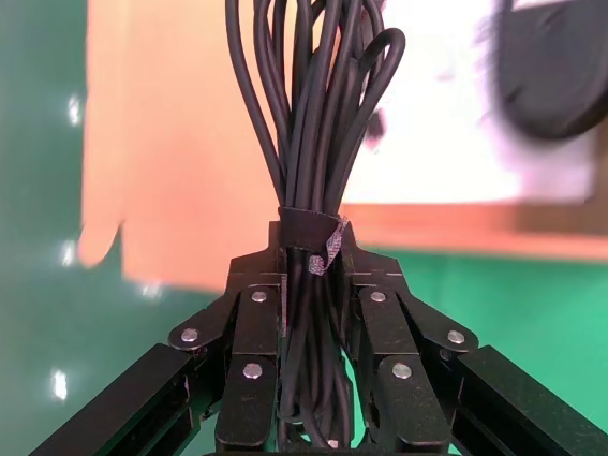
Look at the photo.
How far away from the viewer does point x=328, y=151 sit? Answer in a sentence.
Relative to the camera, point x=328, y=151 sits at a depth of 14.5cm.

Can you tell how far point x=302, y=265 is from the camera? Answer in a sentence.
Point x=302, y=265 has a depth from the camera of 14.7cm.

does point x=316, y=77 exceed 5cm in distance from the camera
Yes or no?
Yes

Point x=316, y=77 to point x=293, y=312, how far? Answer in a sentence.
The distance from point x=316, y=77 to point x=293, y=312 is 7.2cm.

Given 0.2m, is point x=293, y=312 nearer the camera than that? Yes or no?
Yes

